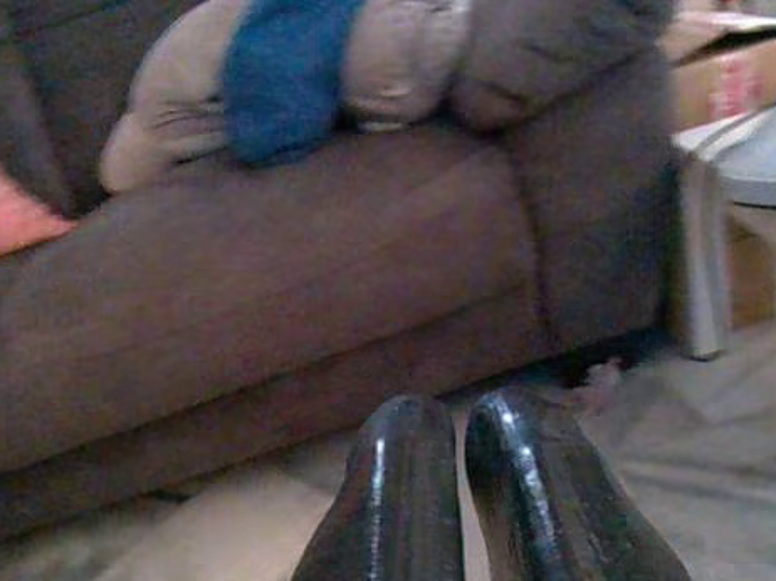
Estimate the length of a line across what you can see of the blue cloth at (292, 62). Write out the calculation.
True size: about 14.6 cm
Edge pixels: (230, 45), (340, 75)
Size in pixels = sqrt((340 - 230)^2 + (75 - 45)^2) = 114 px
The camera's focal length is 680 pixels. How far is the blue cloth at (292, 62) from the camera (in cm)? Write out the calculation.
Distance from the camera = focal length * true size / size in pixels = 680 * 14.6 / 114 = 87.1 cm
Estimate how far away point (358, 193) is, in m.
0.852
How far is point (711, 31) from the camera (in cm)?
90.4
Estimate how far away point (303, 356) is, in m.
0.917
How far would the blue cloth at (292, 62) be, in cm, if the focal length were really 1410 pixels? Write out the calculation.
Distance from the camera = focal length * true size / size in pixels = 1410 * 14.6 / 114 = 180.6 cm
